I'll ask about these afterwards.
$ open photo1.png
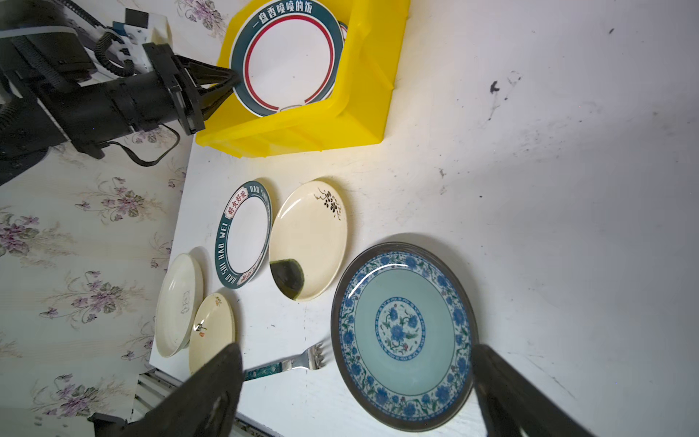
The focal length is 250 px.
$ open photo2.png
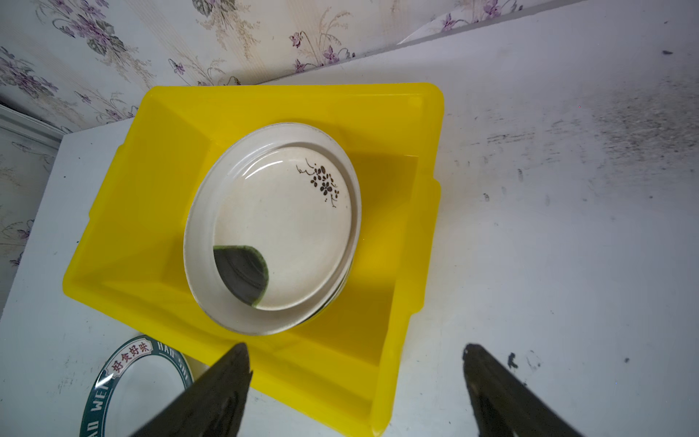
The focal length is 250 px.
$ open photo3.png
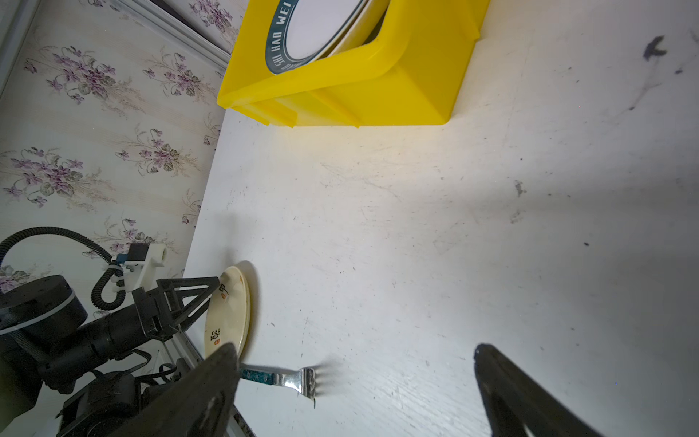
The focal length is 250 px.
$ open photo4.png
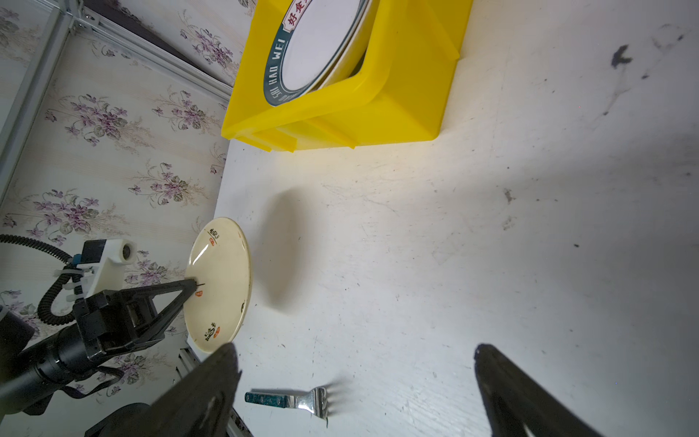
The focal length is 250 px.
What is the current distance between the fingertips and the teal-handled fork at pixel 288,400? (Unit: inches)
9.6
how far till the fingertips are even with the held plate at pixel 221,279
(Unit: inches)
7.4
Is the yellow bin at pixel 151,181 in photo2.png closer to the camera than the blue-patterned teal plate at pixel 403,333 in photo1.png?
Nope
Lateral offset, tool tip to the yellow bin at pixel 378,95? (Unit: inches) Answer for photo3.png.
right 0.8
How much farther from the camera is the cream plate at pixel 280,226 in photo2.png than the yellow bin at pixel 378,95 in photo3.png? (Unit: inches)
3.0
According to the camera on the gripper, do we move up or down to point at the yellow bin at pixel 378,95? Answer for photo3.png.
up
